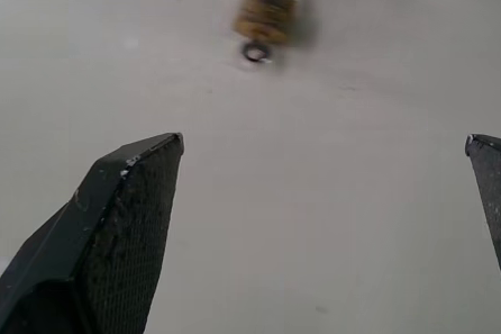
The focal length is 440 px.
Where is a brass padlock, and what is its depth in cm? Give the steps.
Position in the image: (267, 11)
Endpoints: (241, 8), (292, 29)
Size in pixels = sqrt((292 - 241)^2 + (29 - 8)^2) = 55 px
Actual size ≈ 2.5 cm
Distance from the camera = focal length * actual size / size in pixels = 440 * 2.5 / 55 = 20.0 cm
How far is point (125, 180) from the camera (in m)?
0.070
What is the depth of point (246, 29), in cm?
19.1
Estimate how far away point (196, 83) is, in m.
0.179
